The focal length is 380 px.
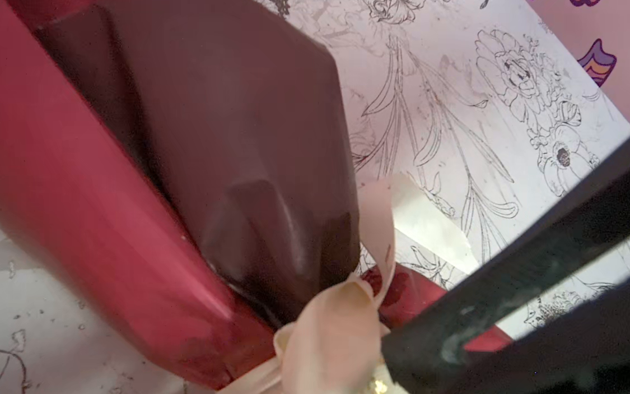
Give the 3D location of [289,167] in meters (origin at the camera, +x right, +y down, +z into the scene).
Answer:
(-0.008, -0.008, 0.111)

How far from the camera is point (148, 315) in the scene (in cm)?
10.4

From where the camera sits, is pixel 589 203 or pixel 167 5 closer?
pixel 589 203

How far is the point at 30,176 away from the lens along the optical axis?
0.315 ft

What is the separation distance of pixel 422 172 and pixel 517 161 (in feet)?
0.355

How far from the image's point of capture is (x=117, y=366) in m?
0.128

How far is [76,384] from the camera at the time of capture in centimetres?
12.1

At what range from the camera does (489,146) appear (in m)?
0.300

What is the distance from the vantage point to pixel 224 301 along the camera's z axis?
0.106 m

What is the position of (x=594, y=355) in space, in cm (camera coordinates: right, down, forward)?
(3.8, 2.0, 5.3)

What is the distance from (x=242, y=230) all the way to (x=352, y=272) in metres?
0.047

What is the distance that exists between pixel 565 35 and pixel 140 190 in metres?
0.572

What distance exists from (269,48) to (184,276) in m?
0.067

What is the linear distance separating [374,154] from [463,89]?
0.423 feet

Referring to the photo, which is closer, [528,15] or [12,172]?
[12,172]

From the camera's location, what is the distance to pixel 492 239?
255mm

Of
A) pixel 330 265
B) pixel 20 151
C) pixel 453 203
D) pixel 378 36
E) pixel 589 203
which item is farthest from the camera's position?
pixel 378 36

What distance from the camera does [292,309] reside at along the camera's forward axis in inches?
4.46

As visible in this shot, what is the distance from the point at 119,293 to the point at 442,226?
0.596ft

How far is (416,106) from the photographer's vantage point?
27.7cm

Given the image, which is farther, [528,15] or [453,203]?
[528,15]

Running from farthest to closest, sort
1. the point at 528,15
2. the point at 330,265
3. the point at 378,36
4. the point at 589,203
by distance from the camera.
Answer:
the point at 528,15, the point at 378,36, the point at 330,265, the point at 589,203

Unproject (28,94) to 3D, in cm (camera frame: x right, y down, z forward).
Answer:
(-7.4, -2.5, 9.5)
